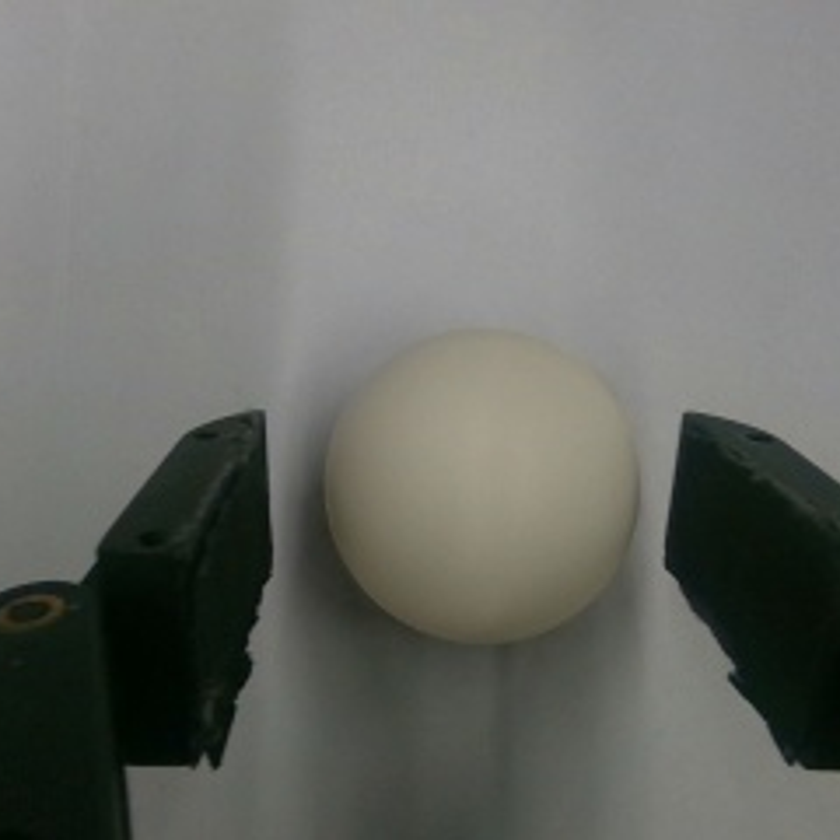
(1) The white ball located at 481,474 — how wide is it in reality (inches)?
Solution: 1.5
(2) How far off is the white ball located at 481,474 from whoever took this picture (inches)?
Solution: 3.4
